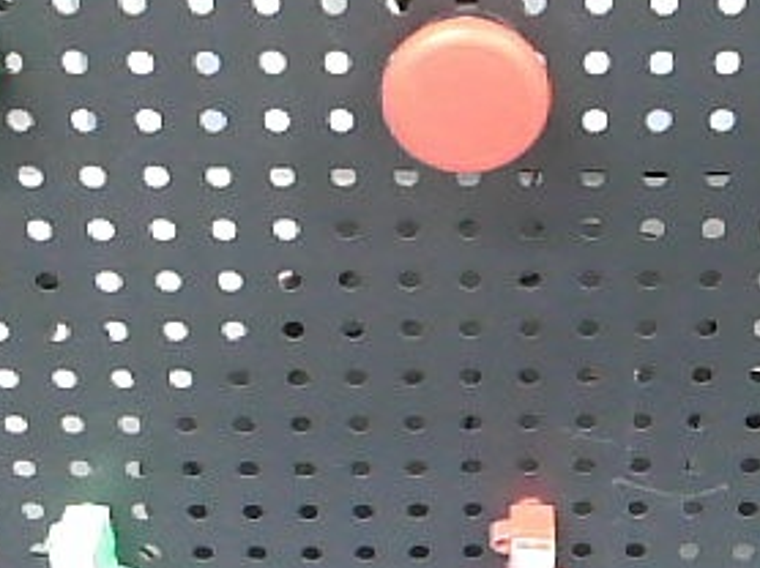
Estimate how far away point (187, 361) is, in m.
0.364
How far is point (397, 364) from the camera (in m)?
0.366
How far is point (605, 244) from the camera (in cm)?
34.9
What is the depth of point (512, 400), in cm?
37.1
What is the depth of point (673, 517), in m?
0.391
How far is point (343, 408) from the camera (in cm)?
37.2
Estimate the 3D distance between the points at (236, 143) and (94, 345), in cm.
7.5
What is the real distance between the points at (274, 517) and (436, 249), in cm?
10.2
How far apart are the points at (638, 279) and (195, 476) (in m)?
0.140
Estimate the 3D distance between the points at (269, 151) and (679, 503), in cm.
15.8
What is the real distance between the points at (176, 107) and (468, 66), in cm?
7.9
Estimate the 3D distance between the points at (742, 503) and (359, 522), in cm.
11.1
